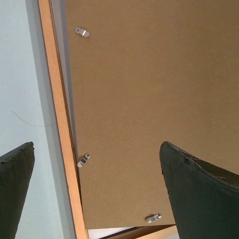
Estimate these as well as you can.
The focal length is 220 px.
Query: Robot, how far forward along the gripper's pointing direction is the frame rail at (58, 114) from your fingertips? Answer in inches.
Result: around 5.0 in
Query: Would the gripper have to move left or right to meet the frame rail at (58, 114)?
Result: left
